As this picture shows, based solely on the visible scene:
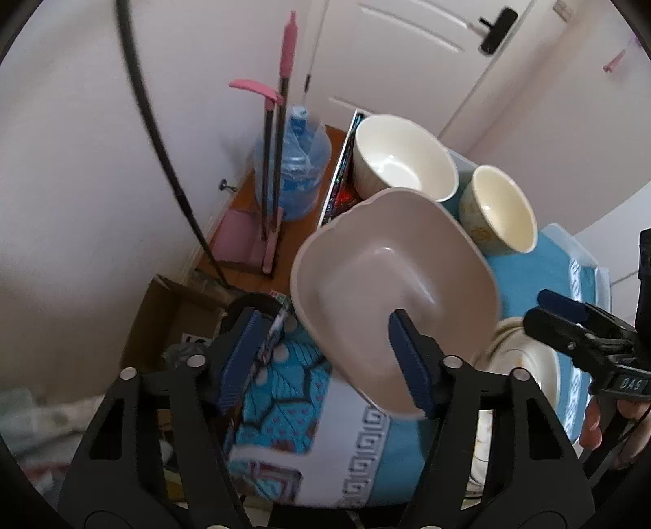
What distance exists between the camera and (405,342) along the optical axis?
0.093m

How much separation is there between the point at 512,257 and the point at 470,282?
0.195 m

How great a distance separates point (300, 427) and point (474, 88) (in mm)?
1262

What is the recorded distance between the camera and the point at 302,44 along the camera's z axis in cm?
79.8

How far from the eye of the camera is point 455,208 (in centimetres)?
29.5

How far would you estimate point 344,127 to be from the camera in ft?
4.109

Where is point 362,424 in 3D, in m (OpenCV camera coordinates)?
(0.033, 0.155, 0.188)

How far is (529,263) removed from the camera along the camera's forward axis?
0.314 meters

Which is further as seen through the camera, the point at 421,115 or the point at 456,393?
the point at 421,115

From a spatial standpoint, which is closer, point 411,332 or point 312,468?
point 411,332

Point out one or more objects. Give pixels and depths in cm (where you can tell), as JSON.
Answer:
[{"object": "pinkish-beige squarish bowl", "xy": [391, 281], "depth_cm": 23.2}, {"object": "water jug", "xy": [293, 171]}, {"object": "cardboard box", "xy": [171, 322]}]

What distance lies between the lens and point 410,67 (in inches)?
31.63

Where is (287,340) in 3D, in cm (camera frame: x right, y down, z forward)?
(-3.4, 7.4, 20.5)

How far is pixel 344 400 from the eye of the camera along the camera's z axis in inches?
7.72

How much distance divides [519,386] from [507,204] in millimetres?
302

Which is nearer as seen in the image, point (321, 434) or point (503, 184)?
point (321, 434)

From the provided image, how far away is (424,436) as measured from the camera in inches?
7.46

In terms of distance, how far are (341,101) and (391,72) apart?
318mm
